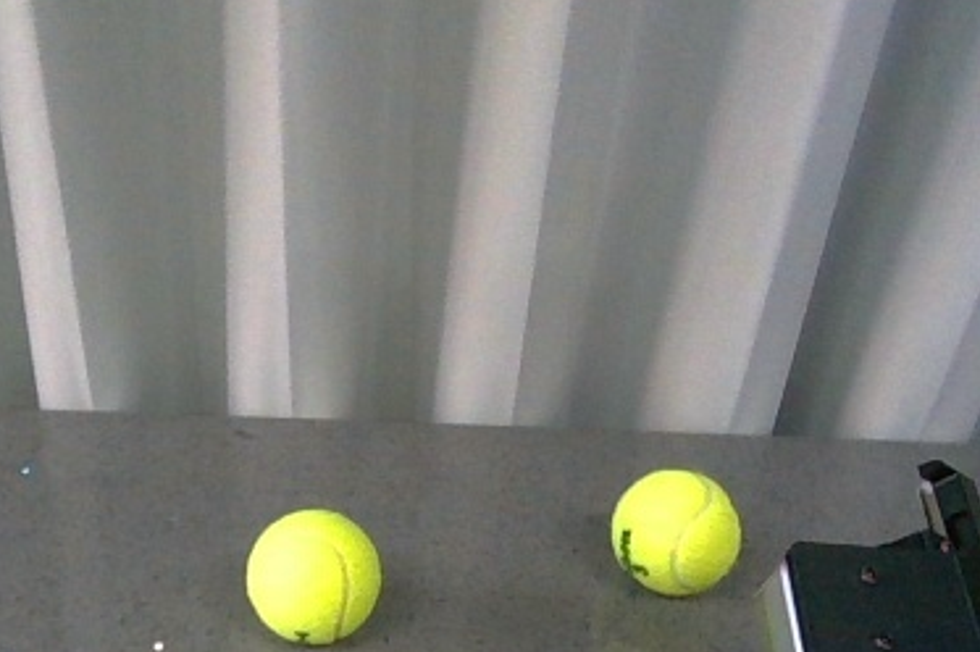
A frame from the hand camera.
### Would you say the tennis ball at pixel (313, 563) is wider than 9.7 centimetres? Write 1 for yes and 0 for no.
0

